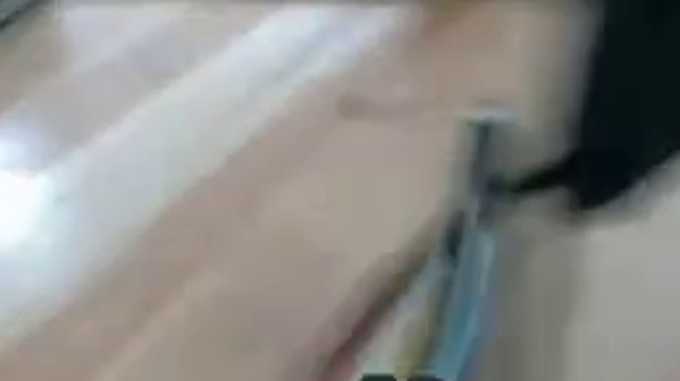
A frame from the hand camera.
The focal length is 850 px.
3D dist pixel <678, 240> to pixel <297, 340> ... 134 mm.
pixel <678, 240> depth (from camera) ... 285 mm.
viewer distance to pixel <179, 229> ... 289 mm.
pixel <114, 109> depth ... 365 mm.
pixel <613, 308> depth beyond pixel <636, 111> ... 127 mm.
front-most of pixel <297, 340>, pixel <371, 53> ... Pixel <297, 340>.
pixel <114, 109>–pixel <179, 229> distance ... 99 mm.
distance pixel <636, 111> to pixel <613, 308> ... 141 mm.
